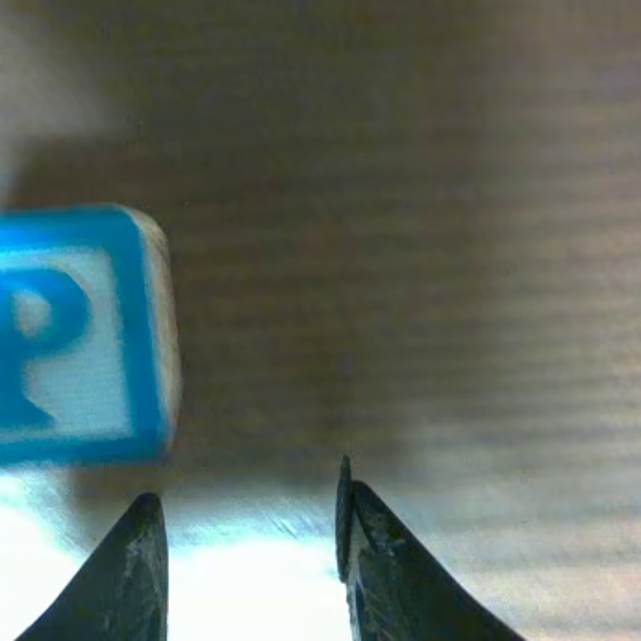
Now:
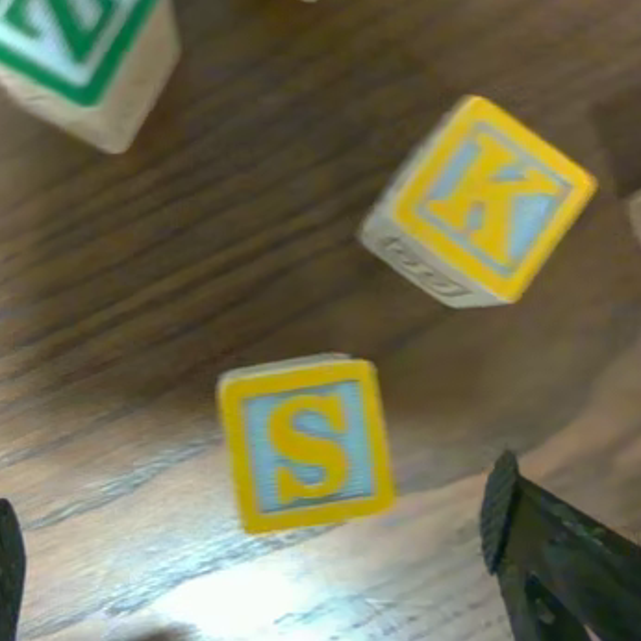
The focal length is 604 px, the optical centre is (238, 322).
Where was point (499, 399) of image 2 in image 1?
out of view
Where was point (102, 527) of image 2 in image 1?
out of view
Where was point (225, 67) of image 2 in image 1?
out of view
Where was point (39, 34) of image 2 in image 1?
out of view
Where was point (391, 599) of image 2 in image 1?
out of view
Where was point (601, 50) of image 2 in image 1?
out of view
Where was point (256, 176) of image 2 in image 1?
out of view
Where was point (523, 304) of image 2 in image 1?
out of view
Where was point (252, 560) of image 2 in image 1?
out of view
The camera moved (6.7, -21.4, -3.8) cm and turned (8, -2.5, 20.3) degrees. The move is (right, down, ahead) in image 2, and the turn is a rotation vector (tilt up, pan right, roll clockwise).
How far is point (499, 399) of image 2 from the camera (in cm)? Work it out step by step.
Match in image 1: out of view, so can't triangulate
Depth by eye ≈ 14.5 cm
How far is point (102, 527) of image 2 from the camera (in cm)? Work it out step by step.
Match in image 1: out of view, so can't triangulate
Depth by eye ≈ 14.3 cm
